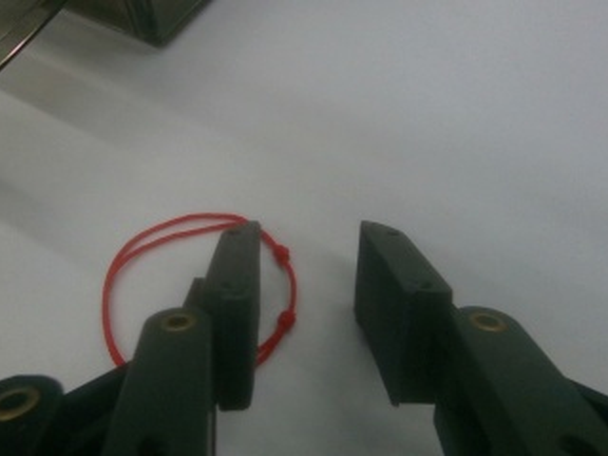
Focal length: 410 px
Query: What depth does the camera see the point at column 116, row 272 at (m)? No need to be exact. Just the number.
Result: 0.11
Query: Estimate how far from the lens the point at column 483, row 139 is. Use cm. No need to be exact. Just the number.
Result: 14
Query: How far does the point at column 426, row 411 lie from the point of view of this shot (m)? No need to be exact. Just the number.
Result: 0.10
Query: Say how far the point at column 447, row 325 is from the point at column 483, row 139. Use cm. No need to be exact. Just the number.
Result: 10
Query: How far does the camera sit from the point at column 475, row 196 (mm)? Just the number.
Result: 134
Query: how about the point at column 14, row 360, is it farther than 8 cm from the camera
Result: yep
